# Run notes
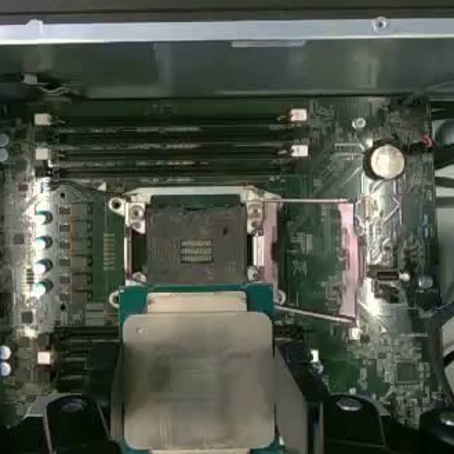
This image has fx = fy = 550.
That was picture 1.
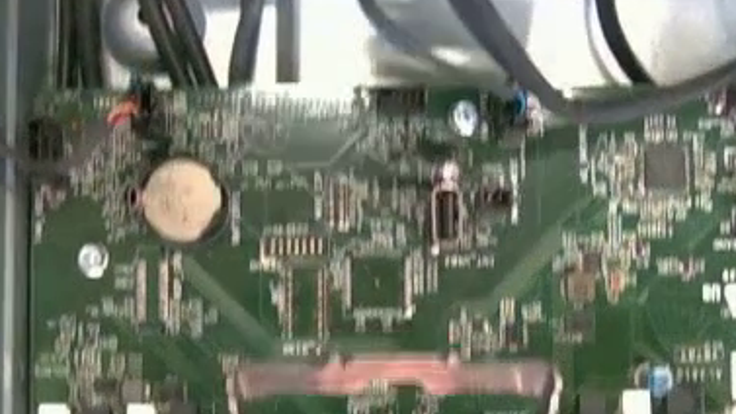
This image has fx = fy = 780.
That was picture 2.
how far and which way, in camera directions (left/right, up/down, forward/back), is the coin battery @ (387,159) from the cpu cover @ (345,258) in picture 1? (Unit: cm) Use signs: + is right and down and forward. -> 2.4, -5.9, -0.1
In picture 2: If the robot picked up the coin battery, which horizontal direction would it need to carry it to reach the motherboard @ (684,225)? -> right
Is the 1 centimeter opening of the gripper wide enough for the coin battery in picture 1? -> No.
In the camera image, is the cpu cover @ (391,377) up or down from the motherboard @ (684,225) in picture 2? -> down
